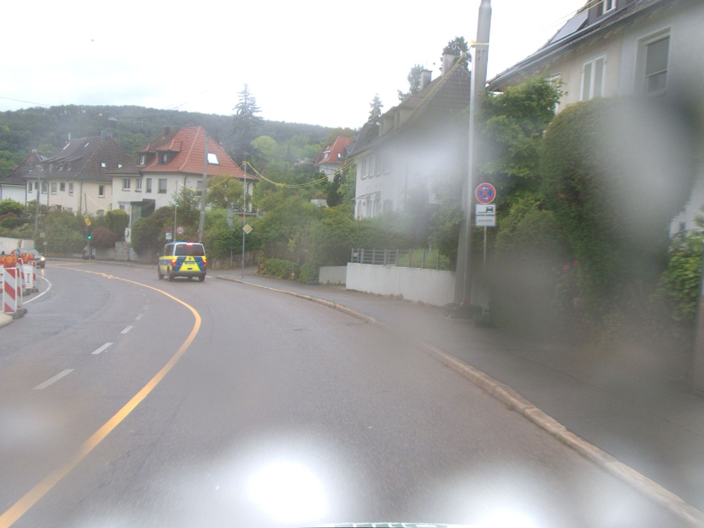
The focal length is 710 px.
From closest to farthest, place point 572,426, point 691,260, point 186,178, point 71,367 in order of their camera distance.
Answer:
point 572,426 → point 691,260 → point 71,367 → point 186,178

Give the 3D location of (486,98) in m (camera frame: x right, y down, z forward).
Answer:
(3.08, -3.62, 16.26)

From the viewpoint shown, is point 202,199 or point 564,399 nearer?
point 564,399

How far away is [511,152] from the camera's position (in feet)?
52.5

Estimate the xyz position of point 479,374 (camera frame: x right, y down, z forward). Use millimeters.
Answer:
(1593, 1309, 8860)

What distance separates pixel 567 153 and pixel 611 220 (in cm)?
113

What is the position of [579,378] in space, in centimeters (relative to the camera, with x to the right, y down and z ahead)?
(267, 128, 834)

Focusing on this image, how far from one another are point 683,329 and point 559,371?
152 centimetres

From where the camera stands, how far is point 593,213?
10525mm

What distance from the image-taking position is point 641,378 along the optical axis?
8.60m

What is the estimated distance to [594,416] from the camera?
6596mm

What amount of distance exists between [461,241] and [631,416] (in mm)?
10648

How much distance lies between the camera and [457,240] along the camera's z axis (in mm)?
18343

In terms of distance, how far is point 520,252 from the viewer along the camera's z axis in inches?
565

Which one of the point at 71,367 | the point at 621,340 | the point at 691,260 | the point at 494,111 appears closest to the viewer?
the point at 691,260

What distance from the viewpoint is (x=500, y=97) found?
16243 millimetres

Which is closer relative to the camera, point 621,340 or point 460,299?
point 621,340

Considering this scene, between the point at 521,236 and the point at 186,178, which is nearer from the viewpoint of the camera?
the point at 521,236

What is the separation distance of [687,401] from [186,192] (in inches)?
2146

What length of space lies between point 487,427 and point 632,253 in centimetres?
513

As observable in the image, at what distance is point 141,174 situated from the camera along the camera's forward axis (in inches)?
2911

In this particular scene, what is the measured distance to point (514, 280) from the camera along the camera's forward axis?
14646mm

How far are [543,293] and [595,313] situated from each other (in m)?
2.33
